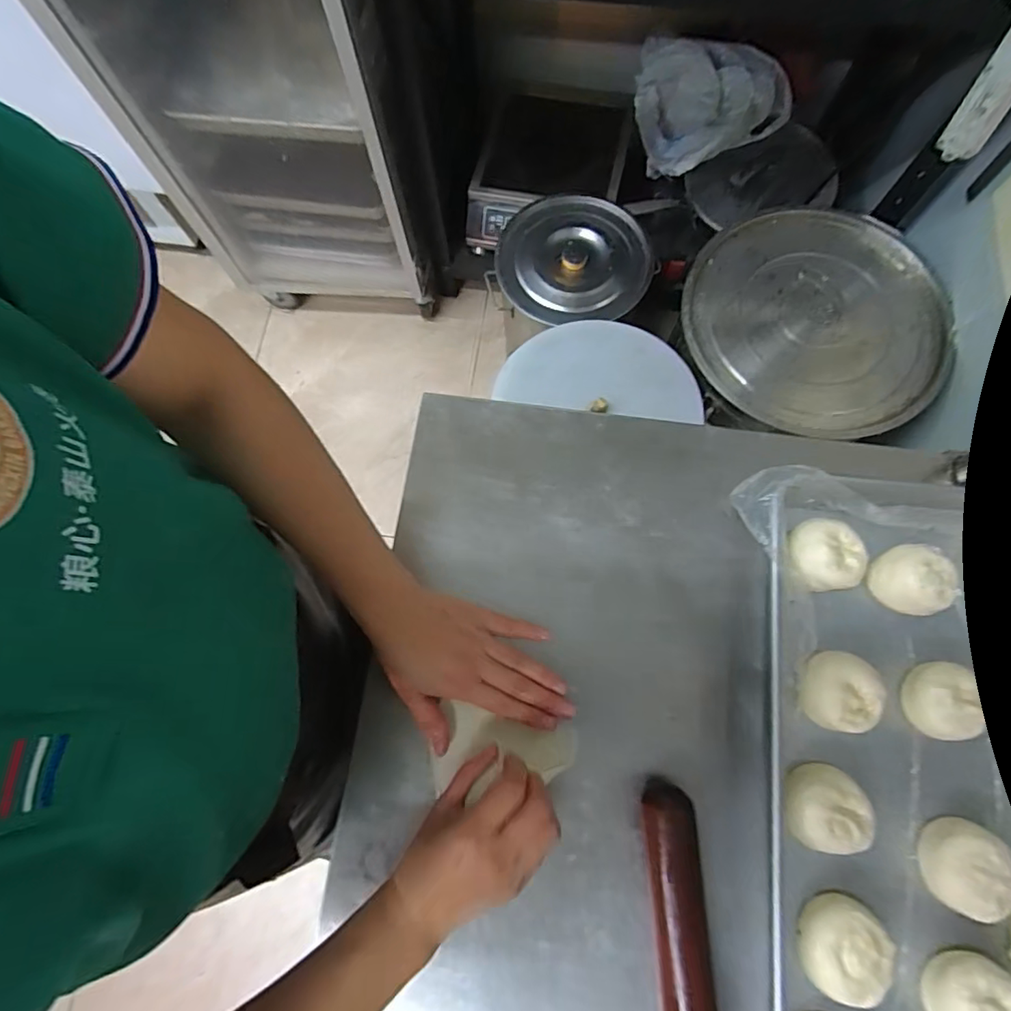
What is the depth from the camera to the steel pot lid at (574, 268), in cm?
112.2
